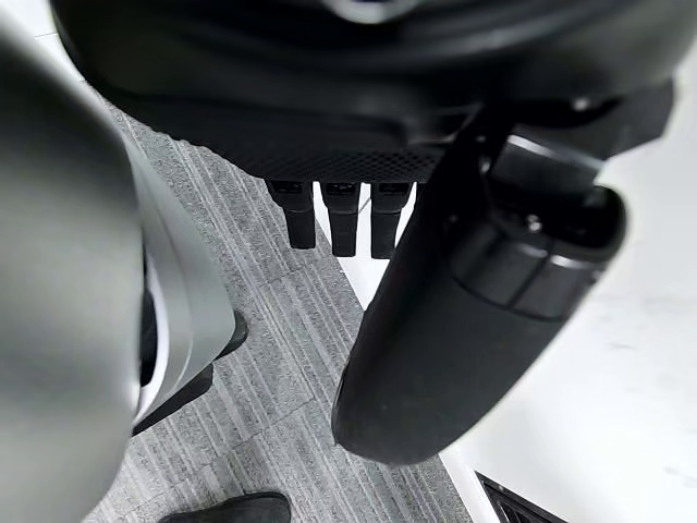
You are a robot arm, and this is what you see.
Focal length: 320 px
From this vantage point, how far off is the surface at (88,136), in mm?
roughly 70 mm
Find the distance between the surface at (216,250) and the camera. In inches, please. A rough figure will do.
roughly 21 in
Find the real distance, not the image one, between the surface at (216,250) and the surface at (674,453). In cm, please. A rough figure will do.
roughly 58 cm
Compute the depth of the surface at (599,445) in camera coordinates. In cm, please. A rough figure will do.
roughly 25 cm
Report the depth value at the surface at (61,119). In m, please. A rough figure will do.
roughly 0.06 m
